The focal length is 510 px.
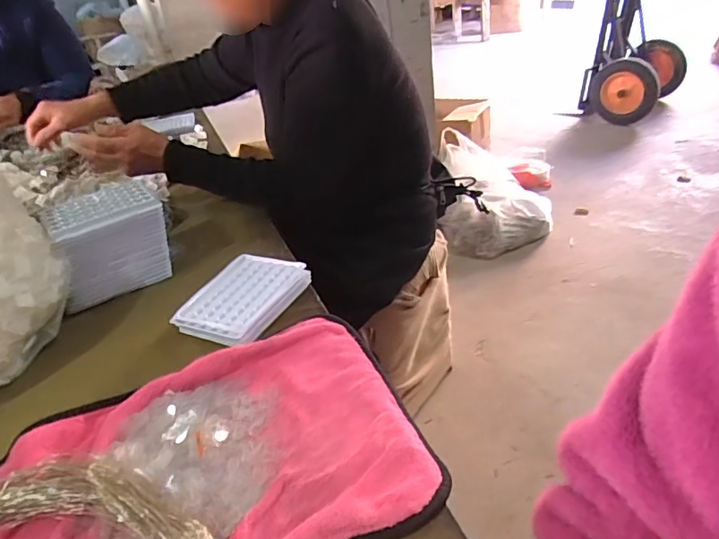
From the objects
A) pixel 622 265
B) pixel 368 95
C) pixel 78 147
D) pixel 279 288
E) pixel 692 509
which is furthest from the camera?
pixel 622 265

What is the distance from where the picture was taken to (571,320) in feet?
4.848

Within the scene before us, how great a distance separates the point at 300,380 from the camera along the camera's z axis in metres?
0.474

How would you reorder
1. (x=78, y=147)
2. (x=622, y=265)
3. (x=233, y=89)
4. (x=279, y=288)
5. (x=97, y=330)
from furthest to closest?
(x=622, y=265) → (x=233, y=89) → (x=78, y=147) → (x=97, y=330) → (x=279, y=288)

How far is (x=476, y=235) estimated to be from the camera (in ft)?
5.938

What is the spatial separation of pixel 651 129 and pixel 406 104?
2021 mm

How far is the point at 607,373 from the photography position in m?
1.283

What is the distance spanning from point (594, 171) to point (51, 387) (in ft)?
7.016

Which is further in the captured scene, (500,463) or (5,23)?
(5,23)

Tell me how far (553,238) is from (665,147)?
92.9 cm

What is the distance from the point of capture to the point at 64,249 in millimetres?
594

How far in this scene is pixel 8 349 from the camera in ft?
1.698

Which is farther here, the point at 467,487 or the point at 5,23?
the point at 5,23

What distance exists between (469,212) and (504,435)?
2.896 ft

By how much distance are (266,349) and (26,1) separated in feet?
4.514

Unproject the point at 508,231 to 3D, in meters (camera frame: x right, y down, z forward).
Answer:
(0.530, -0.136, 1.788)

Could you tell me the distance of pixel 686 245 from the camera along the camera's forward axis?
1678mm

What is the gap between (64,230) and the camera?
60.6 centimetres

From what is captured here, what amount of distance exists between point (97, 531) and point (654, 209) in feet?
6.649

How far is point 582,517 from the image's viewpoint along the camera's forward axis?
26.2 centimetres

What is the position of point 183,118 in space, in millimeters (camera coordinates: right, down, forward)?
(-422, -361, 1226)

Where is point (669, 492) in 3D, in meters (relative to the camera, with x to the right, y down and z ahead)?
(0.143, 0.103, 0.229)

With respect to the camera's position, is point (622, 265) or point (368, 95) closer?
point (368, 95)
